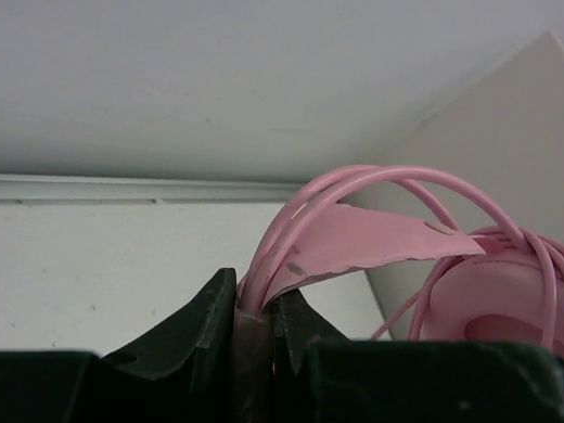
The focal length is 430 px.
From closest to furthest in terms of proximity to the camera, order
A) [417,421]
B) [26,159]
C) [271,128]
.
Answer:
[417,421]
[26,159]
[271,128]

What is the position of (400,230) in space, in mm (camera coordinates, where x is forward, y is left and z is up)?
(145, -40, -7)

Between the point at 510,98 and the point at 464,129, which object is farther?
the point at 464,129

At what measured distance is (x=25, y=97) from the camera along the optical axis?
0.514 meters

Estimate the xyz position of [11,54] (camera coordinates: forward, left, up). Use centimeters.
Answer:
(45.7, 29.5, 17.1)

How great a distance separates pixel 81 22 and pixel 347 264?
1.500 feet

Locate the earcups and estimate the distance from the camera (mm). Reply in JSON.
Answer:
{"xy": [505, 307], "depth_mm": 193}

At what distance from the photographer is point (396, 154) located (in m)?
1.011

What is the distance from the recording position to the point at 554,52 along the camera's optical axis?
77.4 centimetres

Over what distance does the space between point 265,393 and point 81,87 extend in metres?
0.536

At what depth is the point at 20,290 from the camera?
530 millimetres

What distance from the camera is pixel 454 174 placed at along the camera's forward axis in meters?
0.912

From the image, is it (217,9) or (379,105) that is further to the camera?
(379,105)

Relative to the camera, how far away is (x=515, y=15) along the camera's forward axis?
0.722 m

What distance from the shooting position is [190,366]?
0.217 ft

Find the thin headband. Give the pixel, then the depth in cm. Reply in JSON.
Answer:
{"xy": [375, 242], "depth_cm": 13.8}

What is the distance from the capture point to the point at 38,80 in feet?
1.641

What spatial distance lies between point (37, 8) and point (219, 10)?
0.634 ft

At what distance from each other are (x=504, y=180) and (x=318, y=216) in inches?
32.38
